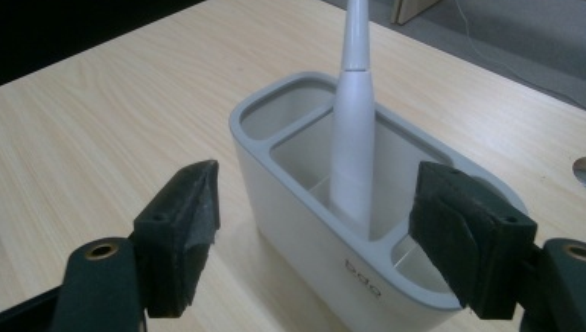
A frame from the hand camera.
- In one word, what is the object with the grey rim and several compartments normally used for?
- Storage
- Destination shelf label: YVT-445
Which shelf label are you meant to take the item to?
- The destination shelf label is YVT-445.
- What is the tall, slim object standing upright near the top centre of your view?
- A white electric toothbrush
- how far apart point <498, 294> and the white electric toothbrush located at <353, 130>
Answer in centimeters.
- A straight line from point <498, 294> to the white electric toothbrush located at <353, 130> would be 11.8 cm long.
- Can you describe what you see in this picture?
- A white electric toothbrush stands in a white holder with a grey rim on a light wooden surface, with dark gripper fingers on either side.
